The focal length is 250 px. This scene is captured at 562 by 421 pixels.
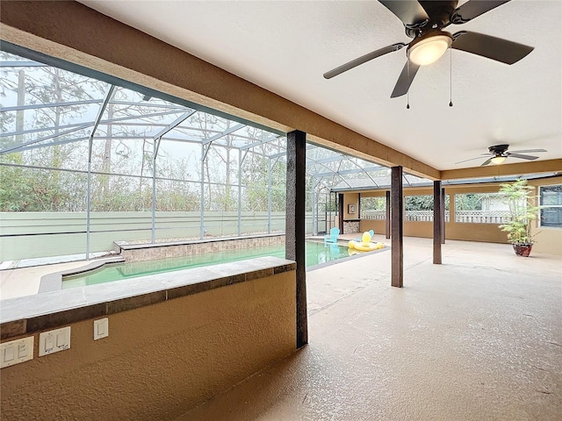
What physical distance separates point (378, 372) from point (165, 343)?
1.66 meters

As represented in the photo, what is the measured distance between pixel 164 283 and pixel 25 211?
7171mm

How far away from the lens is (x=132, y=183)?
25.3 ft

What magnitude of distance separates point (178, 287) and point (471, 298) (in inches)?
166

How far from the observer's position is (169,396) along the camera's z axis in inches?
61.9

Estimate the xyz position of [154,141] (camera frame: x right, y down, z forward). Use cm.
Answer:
(-370, -201, 741)

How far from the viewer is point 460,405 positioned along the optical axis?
1710 mm

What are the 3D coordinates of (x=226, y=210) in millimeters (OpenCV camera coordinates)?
(-2070, 17, 9742)

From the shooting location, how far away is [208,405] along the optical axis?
1694mm

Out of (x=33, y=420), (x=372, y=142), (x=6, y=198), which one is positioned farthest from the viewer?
(x=6, y=198)

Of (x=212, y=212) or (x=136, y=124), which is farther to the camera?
(x=212, y=212)

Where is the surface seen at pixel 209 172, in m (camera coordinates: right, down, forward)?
(-2.62, -1.40, 9.30)

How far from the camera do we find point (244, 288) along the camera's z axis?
1.99m

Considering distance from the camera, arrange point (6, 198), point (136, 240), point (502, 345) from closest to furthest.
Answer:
1. point (502, 345)
2. point (6, 198)
3. point (136, 240)

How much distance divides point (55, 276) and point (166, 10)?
569 cm

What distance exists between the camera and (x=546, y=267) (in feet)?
18.9

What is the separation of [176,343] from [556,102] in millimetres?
3781

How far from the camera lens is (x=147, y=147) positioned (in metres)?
7.84

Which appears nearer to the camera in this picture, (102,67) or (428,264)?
(102,67)

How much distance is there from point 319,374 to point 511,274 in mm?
5459

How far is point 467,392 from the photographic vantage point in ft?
6.02

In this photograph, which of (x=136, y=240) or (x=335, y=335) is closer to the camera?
(x=335, y=335)

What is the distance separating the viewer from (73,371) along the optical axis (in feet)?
4.12
